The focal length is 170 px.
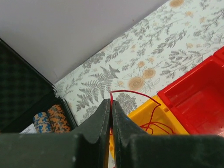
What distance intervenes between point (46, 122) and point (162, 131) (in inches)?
10.75

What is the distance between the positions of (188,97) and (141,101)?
0.101m

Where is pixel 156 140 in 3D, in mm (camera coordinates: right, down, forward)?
(9, 11, 33)

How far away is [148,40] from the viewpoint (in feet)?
1.560

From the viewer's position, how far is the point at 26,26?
0.394 m

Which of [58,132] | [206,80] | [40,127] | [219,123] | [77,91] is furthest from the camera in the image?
[77,91]

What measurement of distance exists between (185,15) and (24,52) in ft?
1.456

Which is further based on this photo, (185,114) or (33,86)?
(33,86)

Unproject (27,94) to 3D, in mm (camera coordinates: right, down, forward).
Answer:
(-218, 26, 440)

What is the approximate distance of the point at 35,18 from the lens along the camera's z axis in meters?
0.392

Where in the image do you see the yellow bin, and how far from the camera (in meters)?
(178,126), 0.260 meters

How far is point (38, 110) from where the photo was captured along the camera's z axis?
1.497 feet

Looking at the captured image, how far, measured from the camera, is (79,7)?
425 millimetres

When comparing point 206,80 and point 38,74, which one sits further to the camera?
point 38,74

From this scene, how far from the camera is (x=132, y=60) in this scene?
0.462 m

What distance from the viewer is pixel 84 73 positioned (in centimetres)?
51.2

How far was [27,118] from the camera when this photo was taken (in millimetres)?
459

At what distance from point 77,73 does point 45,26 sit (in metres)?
0.162

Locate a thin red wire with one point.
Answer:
[136,93]
